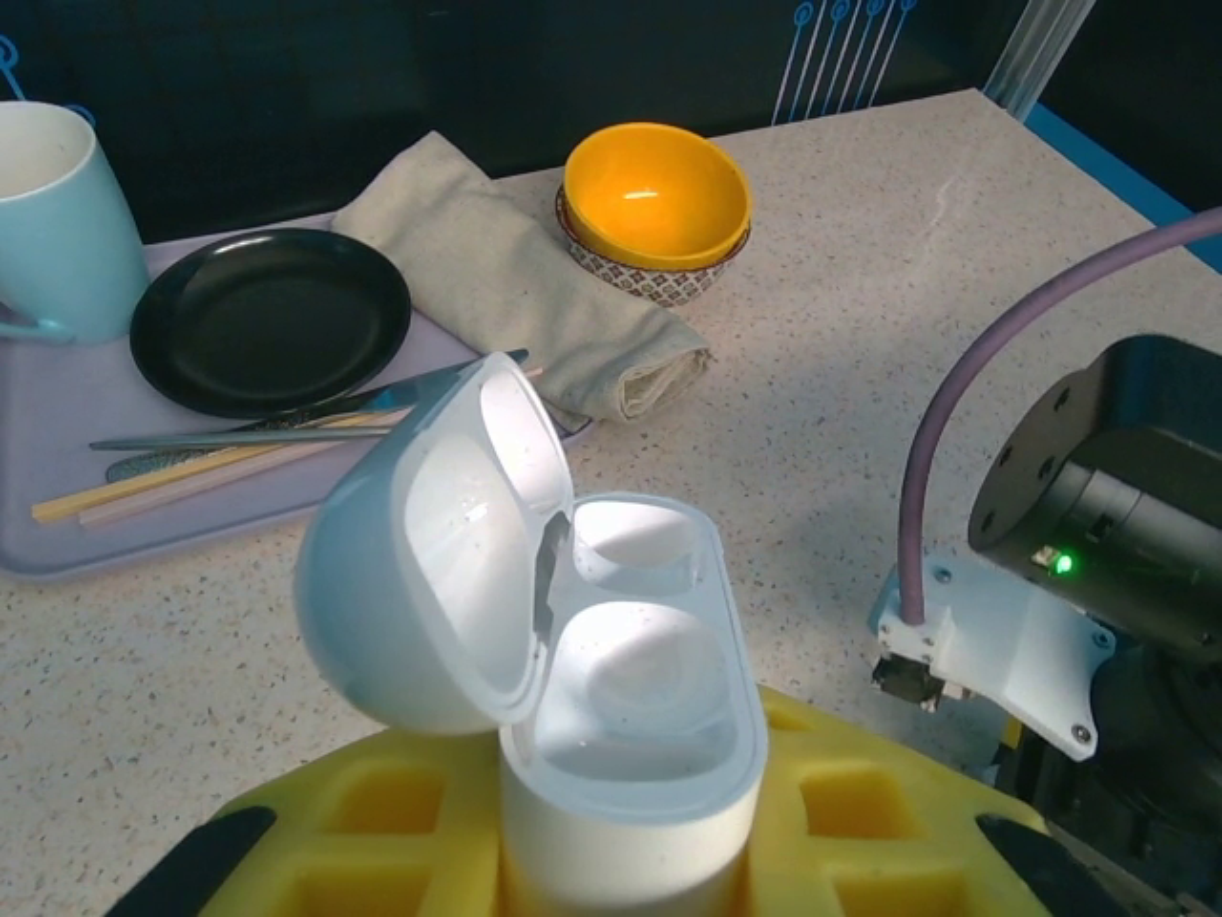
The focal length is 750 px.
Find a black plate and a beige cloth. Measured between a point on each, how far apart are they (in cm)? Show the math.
Black plate: at (270, 323), depth ≈ 42.7 cm
Beige cloth: at (485, 272), depth ≈ 45.0 cm
Gap across the image ≈ 12.6 cm
Depth gap = 45.0 − 42.7 = 2.3 cm
Total distance = √(gap across the image² + depth gap²) = √(12.6² + 2.3²) = 12.8 cm
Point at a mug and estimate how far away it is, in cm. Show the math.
Location: (73, 276)
Opposite edges: (74, 113), (74, 341)
Apparent span = 341 − 113 = 228 px
Physical span ≈ 11.7 cm
Depth = focal length × physical span / apparent span = 750 × 11.7 / 228 = 38.5 cm
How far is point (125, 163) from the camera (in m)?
0.435
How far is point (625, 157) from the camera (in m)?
0.462
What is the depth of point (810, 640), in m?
0.362
